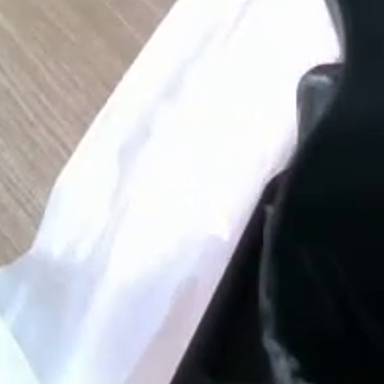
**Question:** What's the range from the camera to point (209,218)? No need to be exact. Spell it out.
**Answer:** two hundred forty millimetres

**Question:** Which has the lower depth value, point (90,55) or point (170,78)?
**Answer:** point (170,78)

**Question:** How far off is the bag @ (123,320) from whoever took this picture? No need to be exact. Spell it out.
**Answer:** two hundred thirty-seven millimetres

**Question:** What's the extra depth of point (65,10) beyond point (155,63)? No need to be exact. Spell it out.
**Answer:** one hundred thirty-nine millimetres

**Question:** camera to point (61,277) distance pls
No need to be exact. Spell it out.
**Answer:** two hundred twenty-seven millimetres

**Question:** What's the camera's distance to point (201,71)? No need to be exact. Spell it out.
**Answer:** two hundred twenty-six millimetres

